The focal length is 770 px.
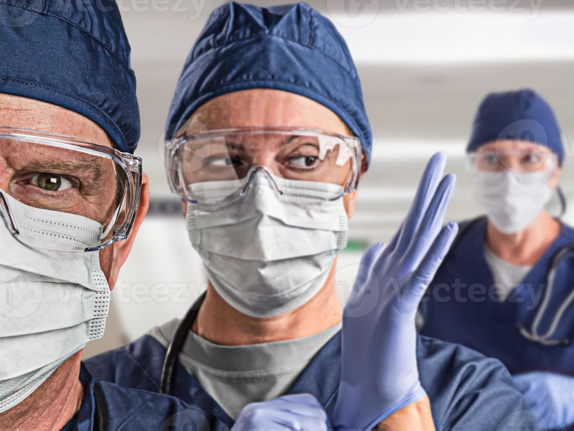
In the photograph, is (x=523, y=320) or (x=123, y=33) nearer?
(x=123, y=33)

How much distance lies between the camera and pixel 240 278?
1.36 meters

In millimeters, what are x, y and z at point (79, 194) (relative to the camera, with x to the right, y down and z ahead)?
(-280, -29, 1119)

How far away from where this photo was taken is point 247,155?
1341mm

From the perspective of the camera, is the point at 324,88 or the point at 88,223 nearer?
the point at 88,223

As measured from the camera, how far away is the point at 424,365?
1.38 m

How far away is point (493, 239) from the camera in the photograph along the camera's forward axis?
2225mm

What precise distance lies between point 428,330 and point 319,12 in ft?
3.16

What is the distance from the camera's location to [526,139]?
2139mm

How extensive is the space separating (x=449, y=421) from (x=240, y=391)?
14.9 inches

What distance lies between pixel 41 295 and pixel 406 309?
1.62 feet

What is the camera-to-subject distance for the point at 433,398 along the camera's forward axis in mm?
1335

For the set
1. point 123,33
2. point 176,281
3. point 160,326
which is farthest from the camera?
point 176,281

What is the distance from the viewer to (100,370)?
1464 mm

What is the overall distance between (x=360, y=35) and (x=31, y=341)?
174 cm

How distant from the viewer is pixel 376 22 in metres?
2.52

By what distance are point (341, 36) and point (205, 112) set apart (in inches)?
12.2

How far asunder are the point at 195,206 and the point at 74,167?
1.05 feet

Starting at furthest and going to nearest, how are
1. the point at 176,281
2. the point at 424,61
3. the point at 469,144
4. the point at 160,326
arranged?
the point at 424,61 → the point at 469,144 → the point at 176,281 → the point at 160,326

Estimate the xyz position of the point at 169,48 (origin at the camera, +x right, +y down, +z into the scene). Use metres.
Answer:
(-0.33, -0.48, 2.28)

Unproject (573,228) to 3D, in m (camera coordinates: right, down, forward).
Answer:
(0.87, 0.04, 2.23)

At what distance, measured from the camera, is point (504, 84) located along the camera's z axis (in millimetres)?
2930

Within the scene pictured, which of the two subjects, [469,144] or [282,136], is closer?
[282,136]
